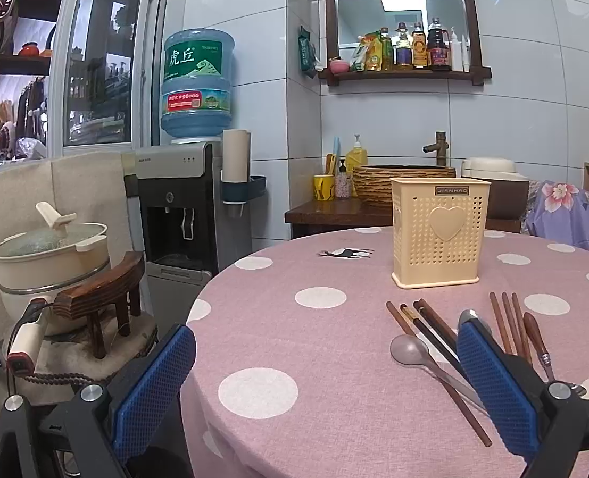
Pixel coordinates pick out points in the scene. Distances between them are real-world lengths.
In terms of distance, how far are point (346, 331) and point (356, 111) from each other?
125.7cm

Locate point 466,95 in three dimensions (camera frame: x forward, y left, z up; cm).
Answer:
(118.3, -74.0, 63.1)

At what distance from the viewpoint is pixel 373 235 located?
752 millimetres

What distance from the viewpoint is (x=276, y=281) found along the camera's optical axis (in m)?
0.513

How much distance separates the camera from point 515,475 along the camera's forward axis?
0.131 m

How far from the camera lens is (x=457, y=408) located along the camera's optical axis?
21.0cm

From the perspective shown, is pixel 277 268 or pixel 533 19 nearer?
pixel 277 268

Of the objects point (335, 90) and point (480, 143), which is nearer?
point (480, 143)

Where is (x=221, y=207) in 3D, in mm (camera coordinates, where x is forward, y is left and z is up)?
(1036, 238, 102)

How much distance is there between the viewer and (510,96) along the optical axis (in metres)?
1.103

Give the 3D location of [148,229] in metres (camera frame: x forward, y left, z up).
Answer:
(1.087, 0.525, 0.031)

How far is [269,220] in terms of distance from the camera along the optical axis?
4.017 ft

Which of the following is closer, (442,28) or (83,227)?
(83,227)

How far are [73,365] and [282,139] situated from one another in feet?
3.147

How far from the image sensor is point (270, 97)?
1.105 meters

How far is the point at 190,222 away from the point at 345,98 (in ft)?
2.923

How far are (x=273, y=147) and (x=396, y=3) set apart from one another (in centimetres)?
93.8

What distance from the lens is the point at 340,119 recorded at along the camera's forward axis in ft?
4.652

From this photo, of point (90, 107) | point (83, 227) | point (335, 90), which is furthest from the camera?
point (335, 90)

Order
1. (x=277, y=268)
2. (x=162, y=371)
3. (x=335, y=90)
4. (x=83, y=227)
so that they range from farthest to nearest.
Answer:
(x=335, y=90) → (x=83, y=227) → (x=277, y=268) → (x=162, y=371)

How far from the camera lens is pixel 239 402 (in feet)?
0.802

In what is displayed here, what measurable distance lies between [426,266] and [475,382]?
37.7 cm

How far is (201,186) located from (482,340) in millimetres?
960
